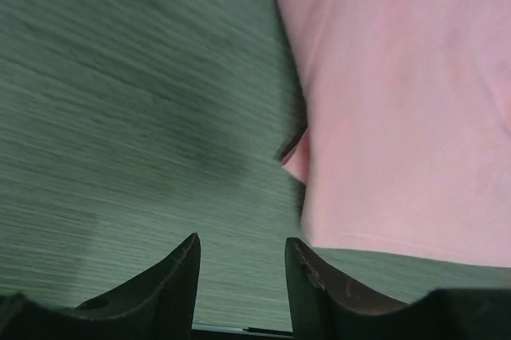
The lateral shift required before the jaws line up with the pink cloth seen at 407,155 is 9.6 cm right.
The distance between the lens and the pink cloth seen at 407,155 is 19.6 cm.
